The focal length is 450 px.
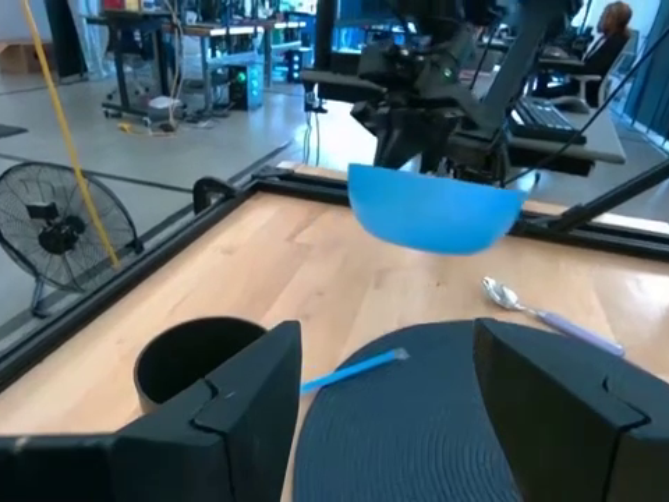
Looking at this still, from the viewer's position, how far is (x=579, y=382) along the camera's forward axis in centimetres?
7.0

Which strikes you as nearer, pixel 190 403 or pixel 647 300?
pixel 190 403

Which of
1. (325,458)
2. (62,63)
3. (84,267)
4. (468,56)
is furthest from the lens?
(62,63)

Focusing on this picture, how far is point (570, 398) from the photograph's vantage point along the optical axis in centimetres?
6.8

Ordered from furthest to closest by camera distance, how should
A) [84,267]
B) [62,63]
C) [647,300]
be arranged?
1. [62,63]
2. [84,267]
3. [647,300]

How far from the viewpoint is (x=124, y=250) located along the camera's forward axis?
169.6cm

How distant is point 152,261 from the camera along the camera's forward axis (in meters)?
0.552

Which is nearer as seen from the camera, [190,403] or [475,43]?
[190,403]

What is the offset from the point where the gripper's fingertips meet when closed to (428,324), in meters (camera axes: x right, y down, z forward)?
(0.090, 0.059, 0.376)

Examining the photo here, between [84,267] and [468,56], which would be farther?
[84,267]

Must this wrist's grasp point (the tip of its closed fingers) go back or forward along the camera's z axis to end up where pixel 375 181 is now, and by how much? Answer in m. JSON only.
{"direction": "forward", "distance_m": 0.279}

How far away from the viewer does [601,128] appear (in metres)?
1.090

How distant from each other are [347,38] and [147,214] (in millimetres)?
1951

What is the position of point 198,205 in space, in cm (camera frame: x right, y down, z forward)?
(-22.3, -7.4, 74.7)

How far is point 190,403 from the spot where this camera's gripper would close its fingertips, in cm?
5.4

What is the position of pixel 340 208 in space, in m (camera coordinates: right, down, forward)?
(0.011, -0.071, 0.759)

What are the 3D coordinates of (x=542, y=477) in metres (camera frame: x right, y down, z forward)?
(0.036, 0.039, 0.076)

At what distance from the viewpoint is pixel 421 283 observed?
0.567m

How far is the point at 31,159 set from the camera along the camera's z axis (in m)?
3.359

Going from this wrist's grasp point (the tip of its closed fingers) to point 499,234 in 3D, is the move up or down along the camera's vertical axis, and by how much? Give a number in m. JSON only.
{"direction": "up", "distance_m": 0.034}

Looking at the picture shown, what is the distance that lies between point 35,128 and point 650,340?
4.784 meters

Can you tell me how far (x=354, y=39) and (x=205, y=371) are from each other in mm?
1059

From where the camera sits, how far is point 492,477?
1.073ft

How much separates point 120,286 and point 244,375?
19.02 inches

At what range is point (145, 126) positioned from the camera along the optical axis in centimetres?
431.2

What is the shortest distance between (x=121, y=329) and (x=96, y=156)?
3.526m

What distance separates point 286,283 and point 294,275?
0.021 m
